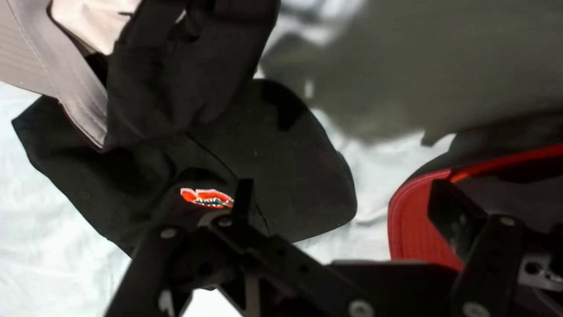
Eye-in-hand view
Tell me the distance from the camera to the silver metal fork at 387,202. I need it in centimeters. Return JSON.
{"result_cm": null}
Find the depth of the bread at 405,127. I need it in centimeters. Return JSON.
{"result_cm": null}
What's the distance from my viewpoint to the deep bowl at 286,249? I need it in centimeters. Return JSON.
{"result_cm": null}
